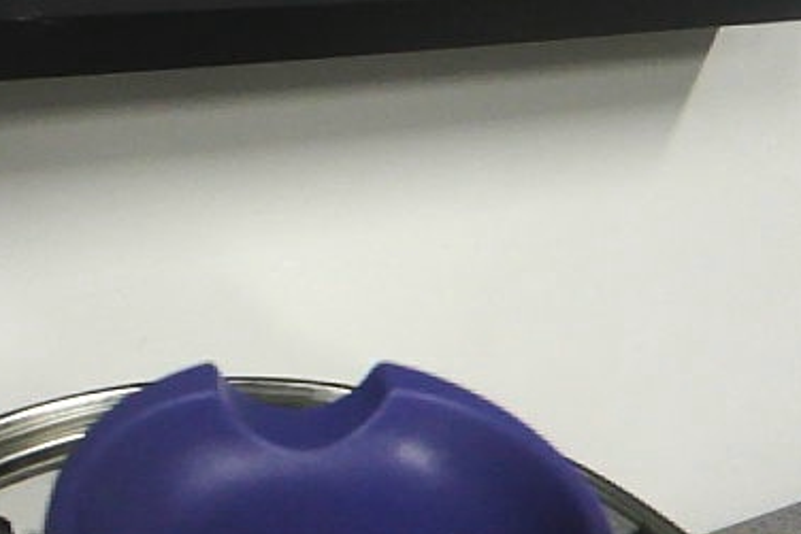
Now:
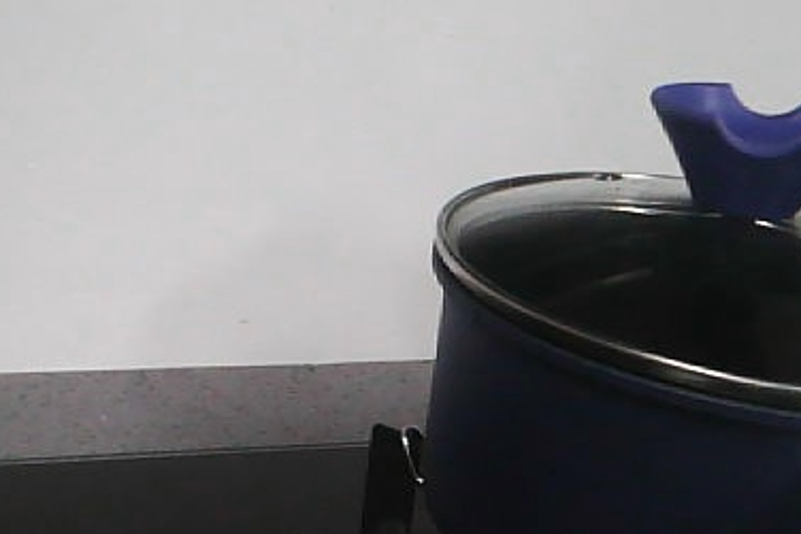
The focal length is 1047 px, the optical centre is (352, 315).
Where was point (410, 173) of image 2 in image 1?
hidden
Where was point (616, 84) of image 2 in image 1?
[495, 342]
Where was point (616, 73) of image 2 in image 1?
[493, 331]
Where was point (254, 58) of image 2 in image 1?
hidden
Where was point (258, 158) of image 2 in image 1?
out of view
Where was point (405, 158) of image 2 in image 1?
hidden
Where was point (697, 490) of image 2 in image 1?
out of view
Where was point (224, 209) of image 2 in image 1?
out of view
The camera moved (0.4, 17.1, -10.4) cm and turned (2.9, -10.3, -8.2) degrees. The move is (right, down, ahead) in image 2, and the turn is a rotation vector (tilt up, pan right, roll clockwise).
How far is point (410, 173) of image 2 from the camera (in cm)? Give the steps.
Same point in image 1: hidden, so can't triangulate
Depth by eye ≈ 53.3 cm
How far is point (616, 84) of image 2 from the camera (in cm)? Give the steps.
Same point in image 1: (495, 342)
Lens distortion: small
Without the rotation = (495, 342) rotated by (-2.9, 10.3, 8.2) degrees = (684, 432)
Parallax in y = 432 − 84 = 348 px
Pixels from centre = 432 − 315 = 117 px
Depth = (focal length × move down − pixels from centre × move ahead) / parallax = (1047 × 17.1 − 117 × (-10.4)) / 348 = (17903.7 − (-1216.8)) / 348 = 19120.5 / 348 = 54.9 cm
